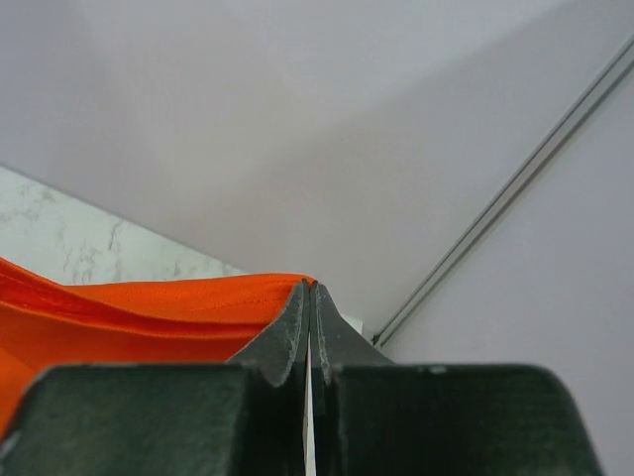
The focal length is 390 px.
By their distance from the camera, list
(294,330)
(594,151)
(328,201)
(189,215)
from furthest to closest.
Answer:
(189,215) > (328,201) > (594,151) > (294,330)

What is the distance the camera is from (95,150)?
802mm

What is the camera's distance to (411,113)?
656 mm

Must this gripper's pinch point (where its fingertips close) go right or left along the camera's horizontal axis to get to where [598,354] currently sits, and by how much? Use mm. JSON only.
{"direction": "right", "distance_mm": 315}

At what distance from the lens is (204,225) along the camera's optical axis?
34.19 inches

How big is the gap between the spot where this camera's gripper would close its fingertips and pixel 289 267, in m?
0.75

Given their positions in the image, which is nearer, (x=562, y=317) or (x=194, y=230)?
(x=562, y=317)

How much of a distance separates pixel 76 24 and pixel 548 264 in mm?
856

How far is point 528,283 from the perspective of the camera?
1.879 ft

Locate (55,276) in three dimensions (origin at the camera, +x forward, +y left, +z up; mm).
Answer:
(727, 491, -71)

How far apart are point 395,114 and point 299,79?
0.570 ft

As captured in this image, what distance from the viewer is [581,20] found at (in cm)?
55.2

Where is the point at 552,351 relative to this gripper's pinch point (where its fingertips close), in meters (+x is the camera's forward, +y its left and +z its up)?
(0.333, -0.300, -0.121)

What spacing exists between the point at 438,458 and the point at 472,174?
2.418 ft

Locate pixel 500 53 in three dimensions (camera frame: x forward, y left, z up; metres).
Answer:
(0.586, -0.284, 0.283)

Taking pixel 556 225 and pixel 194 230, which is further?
pixel 194 230

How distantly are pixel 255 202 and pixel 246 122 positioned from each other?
17.0cm

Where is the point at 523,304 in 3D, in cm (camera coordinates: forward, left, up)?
(56.1, -30.4, -9.6)

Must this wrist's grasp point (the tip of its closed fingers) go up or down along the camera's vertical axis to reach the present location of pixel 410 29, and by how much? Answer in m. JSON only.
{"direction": "up", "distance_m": 0.340}

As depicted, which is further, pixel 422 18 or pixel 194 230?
pixel 194 230

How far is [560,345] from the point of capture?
47.5 centimetres

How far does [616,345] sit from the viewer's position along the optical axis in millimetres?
410

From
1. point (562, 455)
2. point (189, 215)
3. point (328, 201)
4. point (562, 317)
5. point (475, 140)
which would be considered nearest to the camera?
point (562, 455)

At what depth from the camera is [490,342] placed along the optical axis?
1.939 feet

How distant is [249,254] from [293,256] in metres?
0.10

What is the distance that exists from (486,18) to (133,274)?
30.72 inches

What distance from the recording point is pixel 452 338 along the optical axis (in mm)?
690
